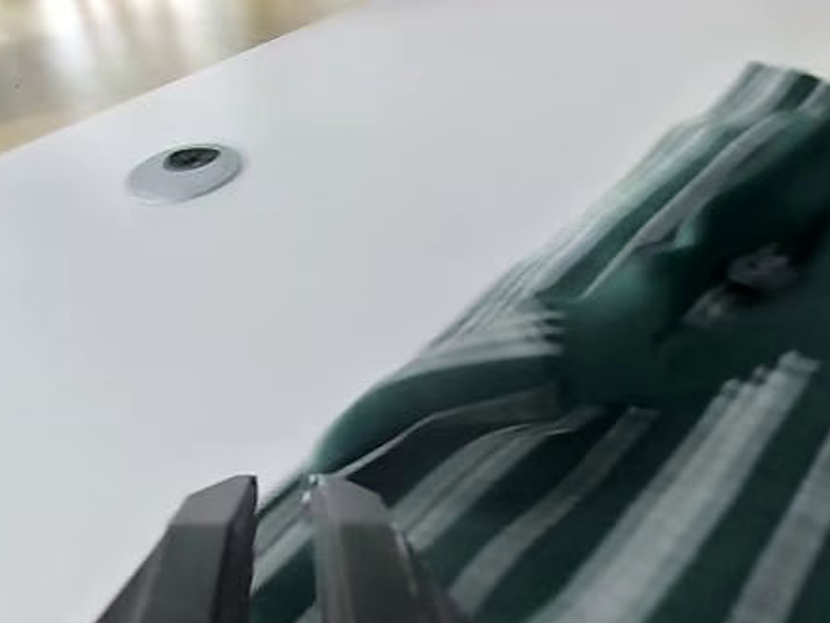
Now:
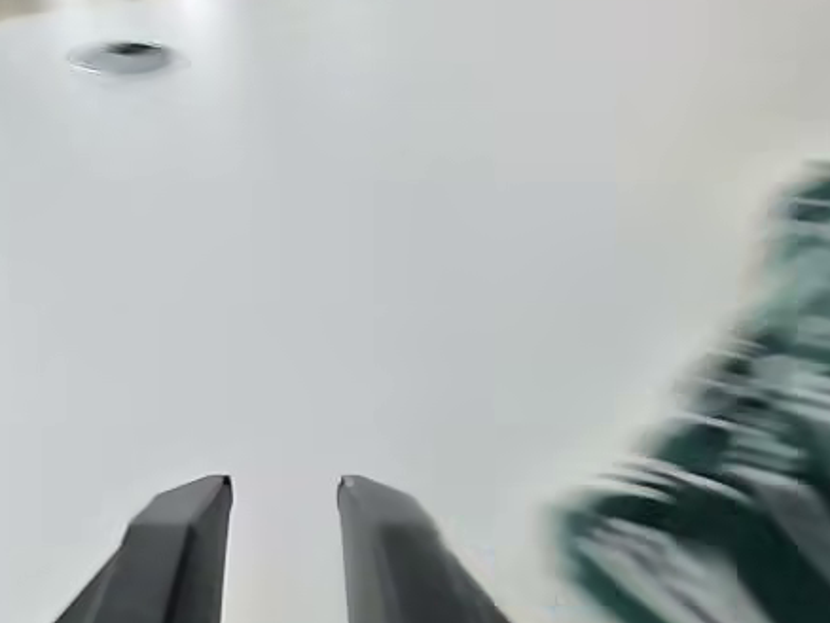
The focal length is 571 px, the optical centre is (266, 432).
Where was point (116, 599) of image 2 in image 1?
on the gripper
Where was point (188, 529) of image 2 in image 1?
on the gripper
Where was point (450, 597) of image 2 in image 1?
on the gripper
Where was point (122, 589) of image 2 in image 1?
on the gripper
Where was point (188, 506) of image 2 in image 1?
on the gripper
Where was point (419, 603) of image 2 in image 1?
on the gripper
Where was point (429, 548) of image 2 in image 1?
on the gripper
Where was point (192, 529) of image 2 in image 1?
on the gripper
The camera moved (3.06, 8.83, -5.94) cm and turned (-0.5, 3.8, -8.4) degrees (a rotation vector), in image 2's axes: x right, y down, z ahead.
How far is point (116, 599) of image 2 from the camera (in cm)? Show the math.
Match in image 1: it moves with the camera, so can't triangulate
Depth ≈ 6.5 cm
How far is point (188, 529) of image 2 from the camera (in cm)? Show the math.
Match in image 1: it moves with the camera, so can't triangulate
Depth ≈ 7.2 cm
